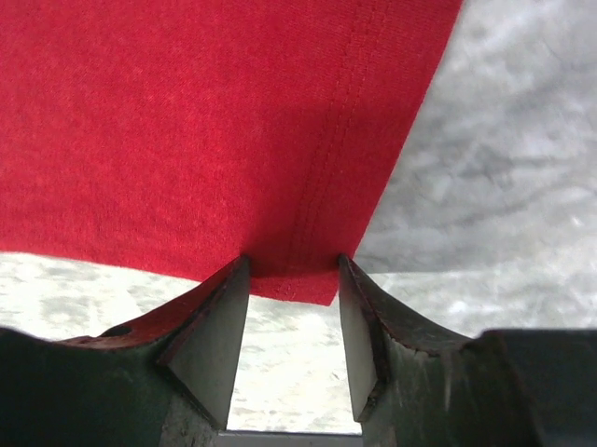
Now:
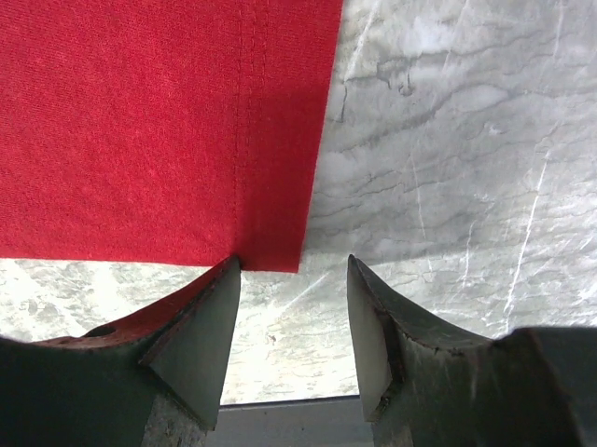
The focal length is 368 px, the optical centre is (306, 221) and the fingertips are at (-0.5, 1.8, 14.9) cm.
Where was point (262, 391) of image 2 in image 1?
[313, 422]
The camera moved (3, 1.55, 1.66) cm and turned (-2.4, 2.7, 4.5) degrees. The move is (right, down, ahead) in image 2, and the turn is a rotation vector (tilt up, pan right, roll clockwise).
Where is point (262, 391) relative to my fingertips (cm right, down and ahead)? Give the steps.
Match in image 1: (313, 422)
Lens distortion: small
With the camera's turn undone = (313, 422) rotated by (2.4, -2.7, -4.5) degrees = (311, 402)
Parallax in x = 311 - 262 = 49 px
Pixels from centre = 311 - 306 = 5 px
Depth = (focal length * move right - pixels from centre * move ahead) / parallax = (368 * 3 - 5 * 1.66) / 49 = (1104 - 8.3) / 49 = 1095.7 / 49 = 22.4 cm
Right of the camera = (x - centre x) * depth / focal length = (262 - 306) * 22.4 / 368 = -2.7 cm
Down from the camera = (y - centre y) * depth / focal length = (391 - 221) * 22.4 / 368 = 10.3 cm
Offset = (right, down, depth) - fingertips = (-2.7, 10.3, 22.4) - (-0.5, 1.8, 14.9) = (-2.2, 8.5, 7.5) cm
Is that point where the fingertips would close? no
